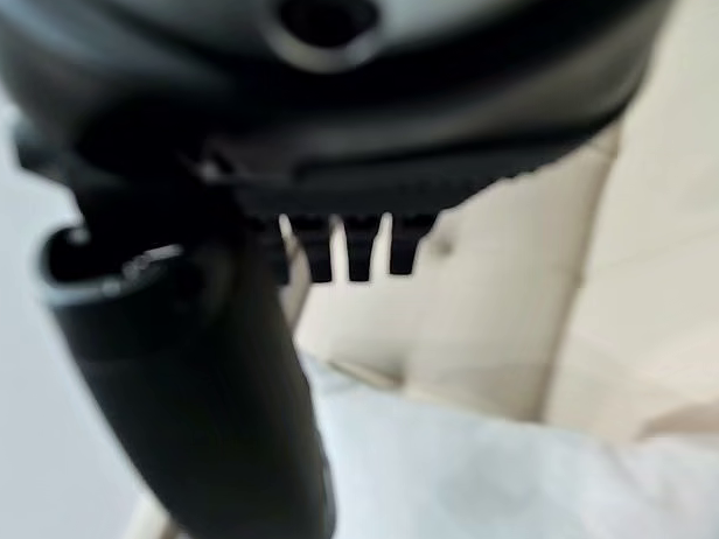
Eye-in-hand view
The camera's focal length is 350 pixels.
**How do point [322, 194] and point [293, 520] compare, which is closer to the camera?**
Point [322, 194].

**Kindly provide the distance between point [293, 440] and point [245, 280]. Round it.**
Around 4 centimetres.

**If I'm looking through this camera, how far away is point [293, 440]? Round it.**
Around 8 centimetres.

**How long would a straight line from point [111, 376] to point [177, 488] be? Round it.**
Around 3 centimetres.

